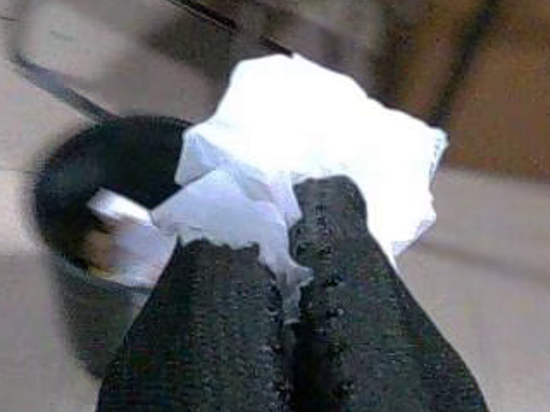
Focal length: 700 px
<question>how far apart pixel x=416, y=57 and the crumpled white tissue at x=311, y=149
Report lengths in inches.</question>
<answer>36.8 in</answer>
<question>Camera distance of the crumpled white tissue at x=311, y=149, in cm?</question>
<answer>9.6 cm</answer>
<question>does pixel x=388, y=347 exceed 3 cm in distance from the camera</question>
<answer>yes</answer>
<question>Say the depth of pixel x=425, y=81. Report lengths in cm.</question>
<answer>99.0 cm</answer>
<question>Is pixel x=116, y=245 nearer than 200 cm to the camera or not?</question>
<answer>yes</answer>
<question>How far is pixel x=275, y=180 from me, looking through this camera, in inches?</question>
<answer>3.4 in</answer>
